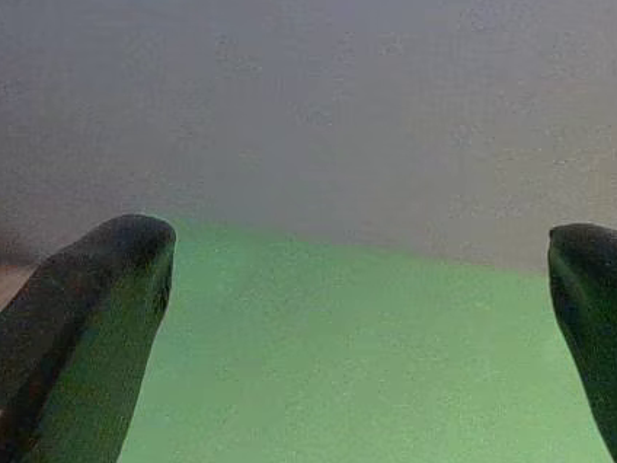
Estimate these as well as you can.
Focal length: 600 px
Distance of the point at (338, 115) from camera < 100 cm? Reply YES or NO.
YES
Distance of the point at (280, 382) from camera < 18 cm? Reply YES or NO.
NO
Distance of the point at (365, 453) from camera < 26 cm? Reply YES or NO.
NO
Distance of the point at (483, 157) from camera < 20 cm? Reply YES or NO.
NO
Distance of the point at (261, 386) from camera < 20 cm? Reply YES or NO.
NO
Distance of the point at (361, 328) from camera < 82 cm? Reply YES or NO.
YES
